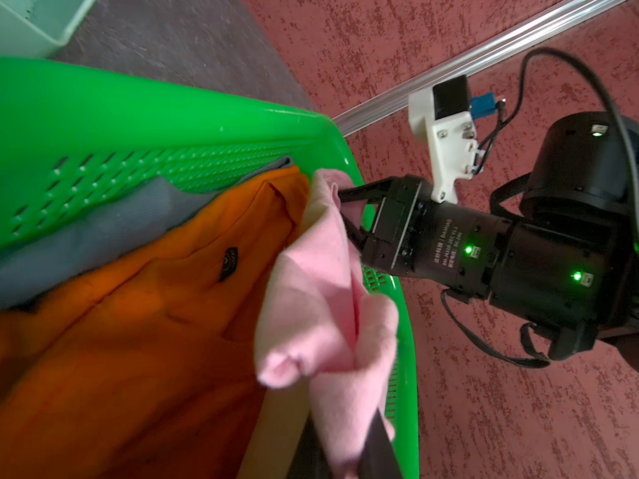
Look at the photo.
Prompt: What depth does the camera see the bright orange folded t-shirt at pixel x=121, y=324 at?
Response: It's roughly 13.2cm from the lens.

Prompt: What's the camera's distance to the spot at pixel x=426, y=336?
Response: About 50.5cm.

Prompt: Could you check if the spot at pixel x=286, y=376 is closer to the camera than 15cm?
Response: yes

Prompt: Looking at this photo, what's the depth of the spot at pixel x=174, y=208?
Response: Roughly 16.4cm from the viewpoint.

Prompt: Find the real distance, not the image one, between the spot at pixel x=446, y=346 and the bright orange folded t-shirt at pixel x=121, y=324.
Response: I get 47.4cm.

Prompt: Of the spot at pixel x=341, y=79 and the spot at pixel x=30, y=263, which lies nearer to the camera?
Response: The spot at pixel x=30, y=263 sits closer.

